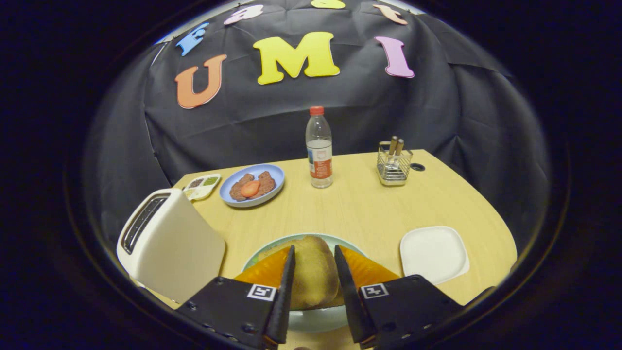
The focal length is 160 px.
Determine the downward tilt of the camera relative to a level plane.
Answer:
~31 degrees
